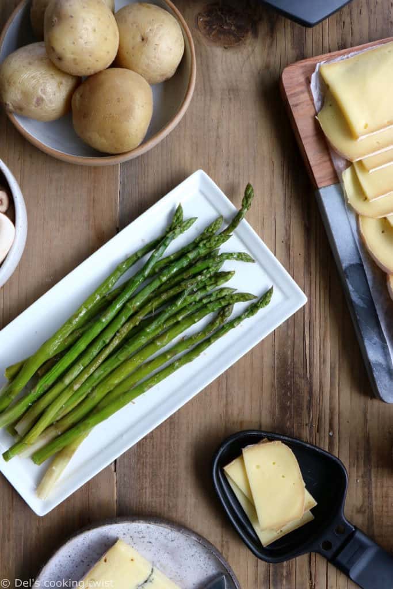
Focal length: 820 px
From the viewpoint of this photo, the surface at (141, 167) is sixty-seven centimetres away.
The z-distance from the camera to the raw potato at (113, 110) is fifty-eight centimetres.
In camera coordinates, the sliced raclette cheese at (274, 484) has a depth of sixty-five centimetres.
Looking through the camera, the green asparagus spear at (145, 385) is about sixty-four centimetres away.
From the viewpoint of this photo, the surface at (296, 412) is sixty-eight centimetres away.
